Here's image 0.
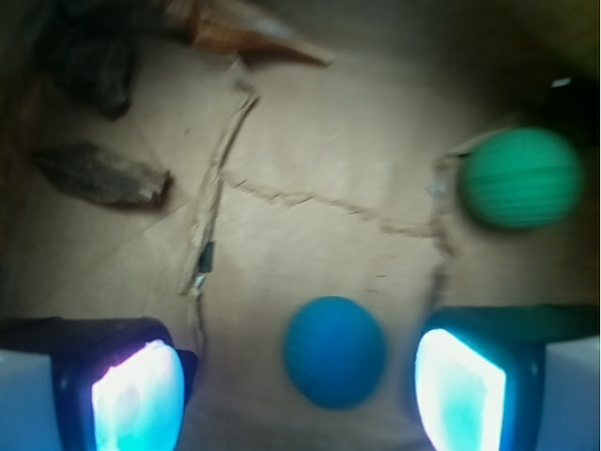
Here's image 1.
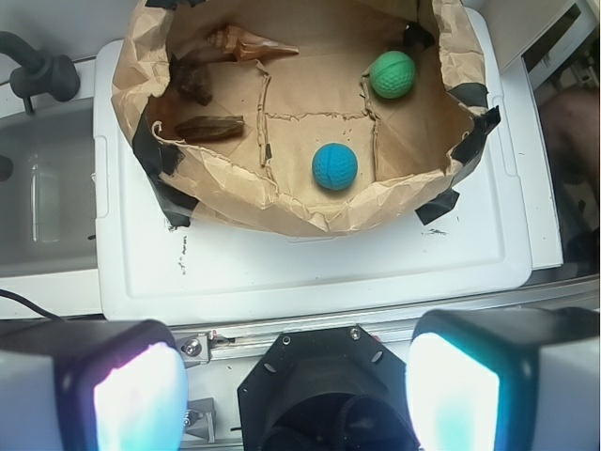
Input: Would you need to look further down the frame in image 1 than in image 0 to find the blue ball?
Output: no
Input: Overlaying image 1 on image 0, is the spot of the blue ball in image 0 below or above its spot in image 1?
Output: below
